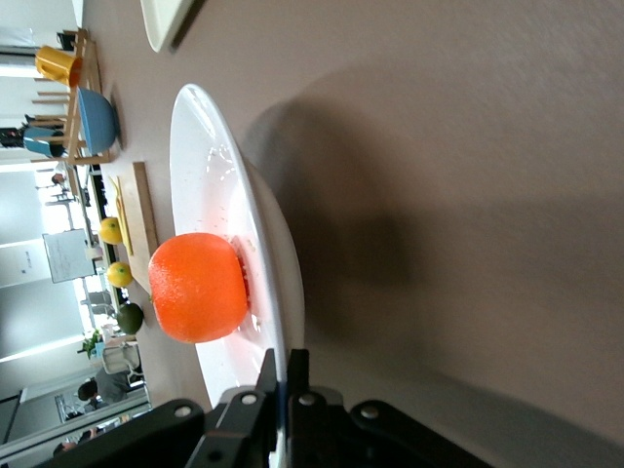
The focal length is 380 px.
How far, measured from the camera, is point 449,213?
0.138 meters

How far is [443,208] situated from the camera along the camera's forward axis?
0.140 m

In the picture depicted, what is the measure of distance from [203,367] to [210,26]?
266 mm

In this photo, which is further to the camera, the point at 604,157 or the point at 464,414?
the point at 464,414

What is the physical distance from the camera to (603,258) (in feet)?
0.326

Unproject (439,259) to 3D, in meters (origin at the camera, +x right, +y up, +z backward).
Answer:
(0.048, -0.009, -0.145)

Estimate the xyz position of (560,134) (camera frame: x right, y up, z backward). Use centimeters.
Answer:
(6.8, 2.8, -10.3)

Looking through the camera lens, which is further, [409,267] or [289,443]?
[409,267]

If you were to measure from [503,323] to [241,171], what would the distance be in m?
0.106

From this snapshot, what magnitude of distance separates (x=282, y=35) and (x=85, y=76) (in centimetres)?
86.0

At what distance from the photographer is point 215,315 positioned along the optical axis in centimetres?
22.2

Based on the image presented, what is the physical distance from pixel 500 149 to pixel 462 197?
2.1 cm

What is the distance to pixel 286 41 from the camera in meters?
0.207

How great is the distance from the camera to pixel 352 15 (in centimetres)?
16.1

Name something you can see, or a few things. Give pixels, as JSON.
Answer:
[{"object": "plate", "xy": [255, 243]}]

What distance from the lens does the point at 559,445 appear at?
0.118 metres

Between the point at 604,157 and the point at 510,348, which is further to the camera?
the point at 510,348

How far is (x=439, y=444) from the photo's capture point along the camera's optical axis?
0.097 m
